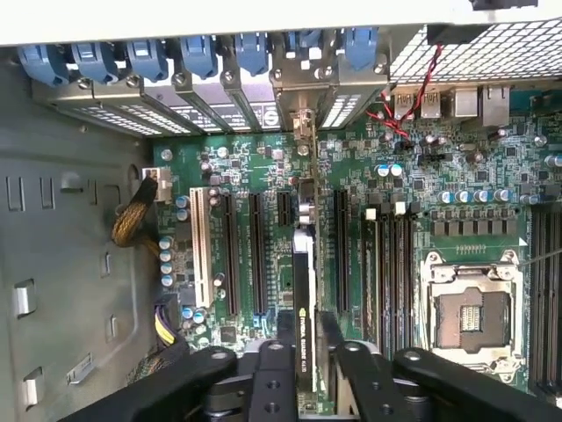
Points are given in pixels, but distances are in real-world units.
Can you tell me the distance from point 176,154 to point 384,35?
0.170m

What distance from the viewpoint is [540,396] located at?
25.4 centimetres

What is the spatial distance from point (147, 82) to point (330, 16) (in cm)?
8.3

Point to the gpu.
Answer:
(303,338)

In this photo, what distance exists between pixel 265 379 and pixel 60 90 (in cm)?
14.0

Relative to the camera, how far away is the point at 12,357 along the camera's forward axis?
0.441 feet

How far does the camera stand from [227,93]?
0.498 ft

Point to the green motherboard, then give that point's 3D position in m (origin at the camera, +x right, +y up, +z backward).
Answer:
(264,176), at (-0.012, 0.028, -0.252)

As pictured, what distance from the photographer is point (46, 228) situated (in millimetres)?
154

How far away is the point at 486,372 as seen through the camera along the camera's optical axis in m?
0.257

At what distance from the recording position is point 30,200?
0.145 metres

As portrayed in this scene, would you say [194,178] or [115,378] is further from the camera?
[194,178]

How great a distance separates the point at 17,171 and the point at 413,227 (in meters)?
0.233

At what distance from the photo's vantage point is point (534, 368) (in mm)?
256

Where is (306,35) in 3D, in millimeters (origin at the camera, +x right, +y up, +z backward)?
(9, 68, -131)

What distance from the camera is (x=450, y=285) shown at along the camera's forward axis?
0.251 meters

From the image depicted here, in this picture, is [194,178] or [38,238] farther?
[194,178]

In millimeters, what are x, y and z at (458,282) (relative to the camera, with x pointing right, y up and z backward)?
(129, -49, -251)

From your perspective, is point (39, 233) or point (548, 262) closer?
point (39, 233)
